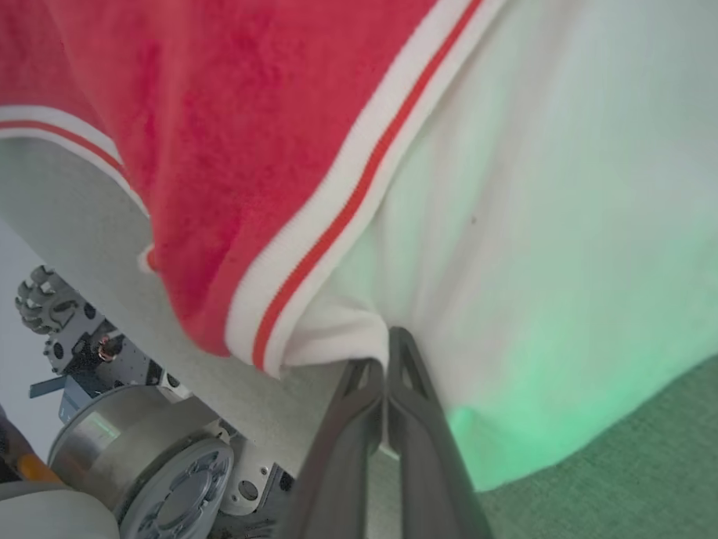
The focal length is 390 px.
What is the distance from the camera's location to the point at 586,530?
0.093 metres

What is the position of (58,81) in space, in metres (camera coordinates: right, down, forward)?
(-0.107, -0.067, 0.141)

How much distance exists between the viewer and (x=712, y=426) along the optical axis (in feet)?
0.238

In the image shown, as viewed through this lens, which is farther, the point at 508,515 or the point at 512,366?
the point at 508,515

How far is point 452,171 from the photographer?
0.274 feet

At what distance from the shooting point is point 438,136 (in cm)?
8.4

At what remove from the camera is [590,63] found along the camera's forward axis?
0.220ft

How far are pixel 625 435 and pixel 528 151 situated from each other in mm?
63

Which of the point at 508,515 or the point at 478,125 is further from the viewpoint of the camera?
the point at 508,515

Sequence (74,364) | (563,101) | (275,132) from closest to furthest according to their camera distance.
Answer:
(563,101), (275,132), (74,364)

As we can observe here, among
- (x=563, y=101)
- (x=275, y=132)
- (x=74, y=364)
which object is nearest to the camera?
(x=563, y=101)

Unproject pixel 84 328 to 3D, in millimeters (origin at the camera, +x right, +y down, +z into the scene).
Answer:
(-442, 96, 641)

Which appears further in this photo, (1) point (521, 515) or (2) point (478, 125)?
(1) point (521, 515)

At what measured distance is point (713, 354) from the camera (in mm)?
67

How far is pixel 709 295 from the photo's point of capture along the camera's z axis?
65 millimetres

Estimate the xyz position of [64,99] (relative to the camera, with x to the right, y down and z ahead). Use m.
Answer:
(-0.105, -0.061, 0.141)

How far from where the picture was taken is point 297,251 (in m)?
0.098

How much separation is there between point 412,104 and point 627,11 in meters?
0.042

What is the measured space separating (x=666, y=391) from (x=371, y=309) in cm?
6.4

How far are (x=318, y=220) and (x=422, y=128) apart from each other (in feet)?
0.106

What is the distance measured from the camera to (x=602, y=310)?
2.88 inches

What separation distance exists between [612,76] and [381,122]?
45 mm
